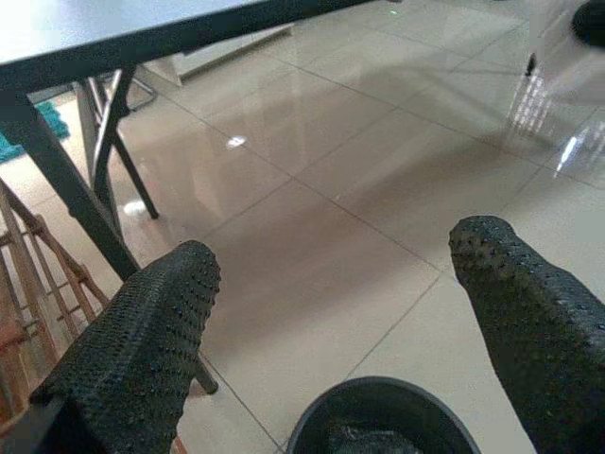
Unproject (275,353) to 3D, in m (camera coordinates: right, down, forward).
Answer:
(-0.075, 0.269, 0.838)

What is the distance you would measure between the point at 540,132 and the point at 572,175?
205 mm

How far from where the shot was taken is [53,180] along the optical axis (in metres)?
0.365

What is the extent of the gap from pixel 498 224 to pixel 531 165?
50.25 inches

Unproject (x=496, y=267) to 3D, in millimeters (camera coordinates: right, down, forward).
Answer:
(39, 8, 80)

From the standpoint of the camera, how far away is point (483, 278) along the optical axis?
8.4 cm

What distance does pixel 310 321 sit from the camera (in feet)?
2.884

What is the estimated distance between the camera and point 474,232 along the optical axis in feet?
0.292

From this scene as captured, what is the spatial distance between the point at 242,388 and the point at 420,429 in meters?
0.383

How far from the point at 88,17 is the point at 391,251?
0.815m

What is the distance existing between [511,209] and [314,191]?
1.810 ft

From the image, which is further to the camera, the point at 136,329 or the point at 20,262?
the point at 20,262

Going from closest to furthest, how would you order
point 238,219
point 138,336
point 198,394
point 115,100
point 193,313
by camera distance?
point 138,336 → point 193,313 → point 115,100 → point 198,394 → point 238,219

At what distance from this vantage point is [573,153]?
1.203 meters

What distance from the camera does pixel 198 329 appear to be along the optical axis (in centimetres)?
8.9

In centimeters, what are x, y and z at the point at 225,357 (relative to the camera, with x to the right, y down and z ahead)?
(-18.3, 27.8, 83.4)

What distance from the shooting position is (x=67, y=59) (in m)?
0.280

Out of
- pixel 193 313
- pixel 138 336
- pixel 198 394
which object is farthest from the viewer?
pixel 198 394

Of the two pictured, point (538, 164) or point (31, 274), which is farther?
point (538, 164)

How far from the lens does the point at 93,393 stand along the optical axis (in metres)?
0.055

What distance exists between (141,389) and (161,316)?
1.2cm

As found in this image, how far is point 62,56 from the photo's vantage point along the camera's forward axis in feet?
0.911

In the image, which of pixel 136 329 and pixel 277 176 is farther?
pixel 277 176
